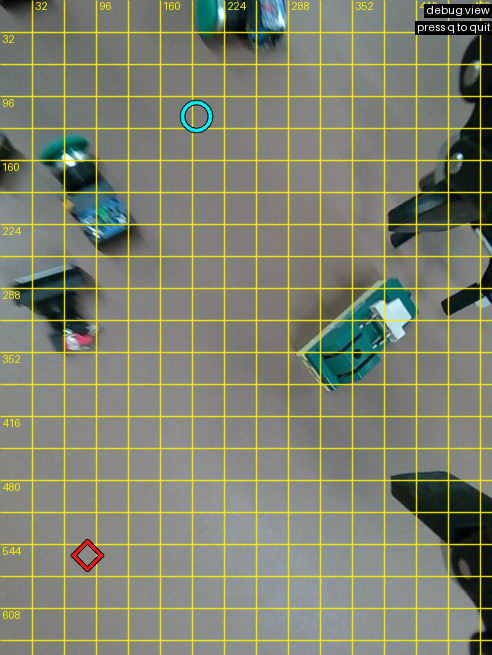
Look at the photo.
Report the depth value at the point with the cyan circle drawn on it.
Measured from the camera, the point with the cyan circle drawn on it is 0.361 m away.
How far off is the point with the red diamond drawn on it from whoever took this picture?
The point with the red diamond drawn on it is at a depth of 0.324 m.
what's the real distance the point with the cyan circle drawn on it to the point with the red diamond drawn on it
The straight-line distance between the point with the cyan circle drawn on it and the point with the red diamond drawn on it is 0.379 m.
